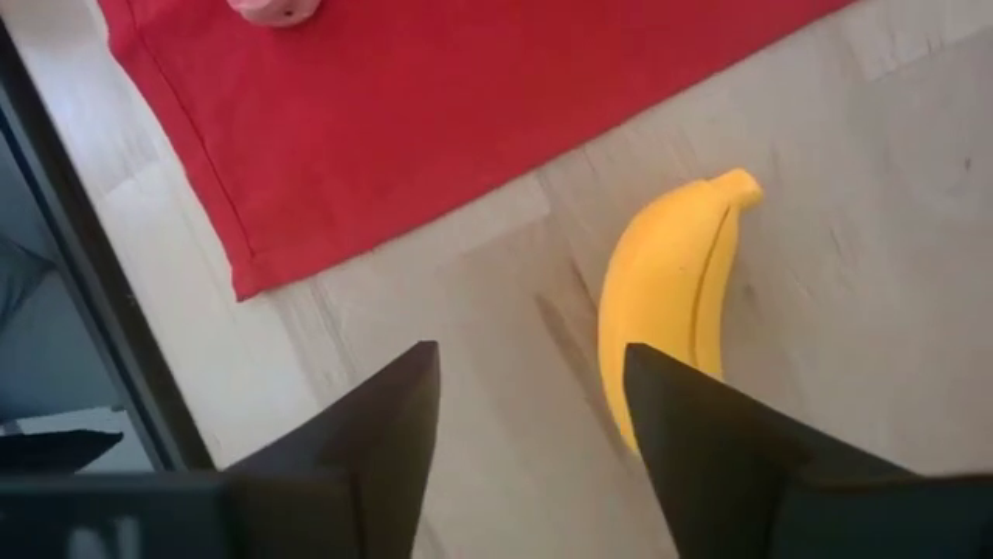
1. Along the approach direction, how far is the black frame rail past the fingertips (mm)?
Approx. 117 mm
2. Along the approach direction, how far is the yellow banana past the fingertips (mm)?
Approx. 27 mm
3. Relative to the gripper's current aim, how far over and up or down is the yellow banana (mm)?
Right by 36 mm, then up by 2 mm
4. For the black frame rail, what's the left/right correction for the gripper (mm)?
Left by 200 mm
